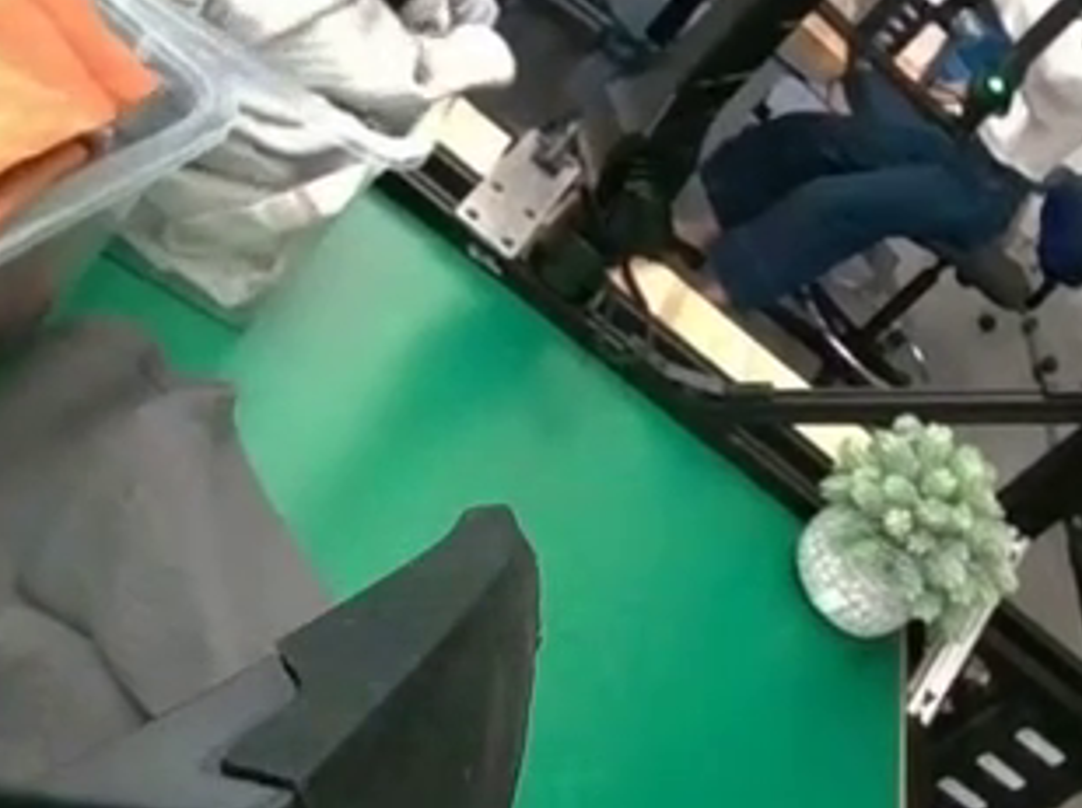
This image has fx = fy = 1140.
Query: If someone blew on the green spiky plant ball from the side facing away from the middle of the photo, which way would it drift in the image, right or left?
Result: left
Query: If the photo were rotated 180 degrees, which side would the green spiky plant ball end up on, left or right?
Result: left
